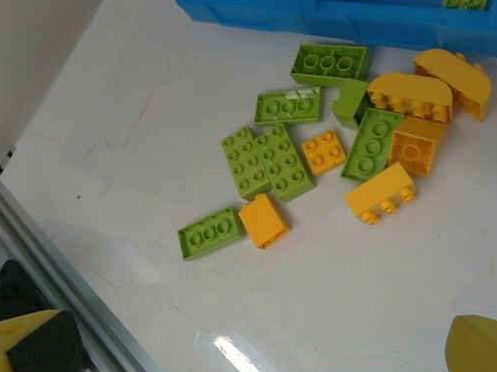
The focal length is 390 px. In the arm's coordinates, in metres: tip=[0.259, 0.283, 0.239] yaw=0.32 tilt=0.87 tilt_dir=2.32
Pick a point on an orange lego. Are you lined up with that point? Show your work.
Orange lego: at (324, 153)
Spot straight below the gripper: (393, 319)
Error right in the image ≈ -0.043 m
Error up in the image ≈ 0.137 m
Image right, in the arm's axes = (cos(yaw), sin(yaw)) = (cos(0.32), sin(0.32)) = (0.949, 0.315)
Image up, in the arm's axes = (-sin(yaw), cos(yaw)) = (-0.315, 0.949)
Move = error right × image right + error up × image up = -0.043 × (0.949, 0.315) + 0.137 × (-0.315, 0.949) = (-0.084, 0.116) m
Target = tip + move = (0.259, 0.283) + (-0.084, 0.116) = (0.175, 0.399) m
Distance to move = √((-0.084)² + 0.116²) = 0.143 m
Lined up (within 0.02 m)? 0.143 ≥ 0.02, so no
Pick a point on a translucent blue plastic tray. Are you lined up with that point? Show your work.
Translucent blue plastic tray: at (313, 4)
Spot straight below the gripper: (393, 319)
Error right in the image ≈ -0.031 m
Error up in the image ≈ 0.243 m
Image right, in the arm's axes = (cos(yaw), sin(yaw)) = (cos(0.32), sin(0.32)) = (0.949, 0.315)
Image up, in the arm's axes = (-sin(yaw), cos(yaw)) = (-0.315, 0.949)
Move = error right × image right + error up × image up = -0.031 × (0.949, 0.315) + 0.243 × (-0.315, 0.949) = (-0.106, 0.221) m
Target = tip + move = (0.259, 0.283) + (-0.106, 0.221) = (0.153, 0.504) m
Distance to move = √((-0.106)² + 0.221²) = 0.245 m
Lined up (within 0.02 m)? 0.245 ≥ 0.02, so no
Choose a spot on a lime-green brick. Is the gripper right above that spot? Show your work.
Lime-green brick: at (219, 229)
Spot straight below the gripper: (393, 319)
Error right in the image ≈ -0.147 m
Error up in the image ≈ 0.078 m
Image right, in the arm's axes = (cos(yaw), sin(yaw)) = (cos(0.32), sin(0.32)) = (0.949, 0.315)
Image up, in the arm's axes = (-sin(yaw), cos(yaw)) = (-0.315, 0.949)
Move = error right × image right + error up × image up = -0.147 × (0.949, 0.315) + 0.078 × (-0.315, 0.949) = (-0.164, 0.028) m
Target = tip + move = (0.259, 0.283) + (-0.164, 0.028) = (0.095, 0.311) m
Distance to move = √((-0.164)² + 0.028²) = 0.166 m
Lined up (within 0.02 m)? 0.166 ≥ 0.02, so no
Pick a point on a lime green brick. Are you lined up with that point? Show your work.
Lime green brick: at (367, 160)
Spot straight below the gripper: (393, 319)
Error right in the image ≈ -0.007 m
Error up in the image ≈ 0.124 m
Image right, in the arm's axes = (cos(yaw), sin(yaw)) = (cos(0.32), sin(0.32)) = (0.949, 0.315)
Image up, in the arm's axes = (-sin(yaw), cos(yaw)) = (-0.315, 0.949)
Move = error right × image right + error up × image up = -0.007 × (0.949, 0.315) + 0.124 × (-0.315, 0.949) = (-0.046, 0.115) m
Target = tip + move = (0.259, 0.283) + (-0.046, 0.115) = (0.213, 0.398) m
Distance to move = √((-0.046)² + 0.115²) = 0.124 m
Lined up (within 0.02 m)? 0.124 ≥ 0.02, so no
